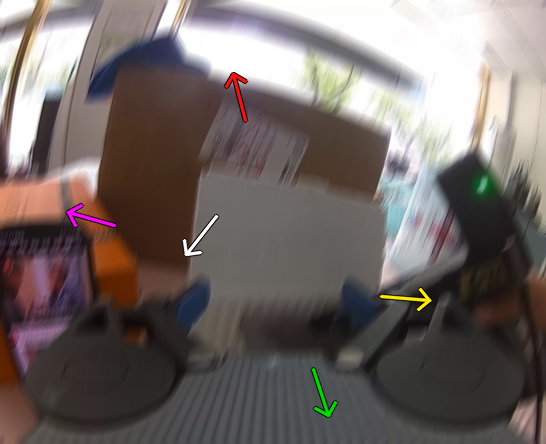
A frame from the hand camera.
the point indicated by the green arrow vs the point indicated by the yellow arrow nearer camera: the point indicated by the green arrow
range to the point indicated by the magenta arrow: 221 mm
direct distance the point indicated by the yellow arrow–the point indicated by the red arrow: 3808 mm
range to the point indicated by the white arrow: 366 mm
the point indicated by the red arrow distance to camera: 3184 mm
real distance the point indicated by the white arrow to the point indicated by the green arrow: 356 mm
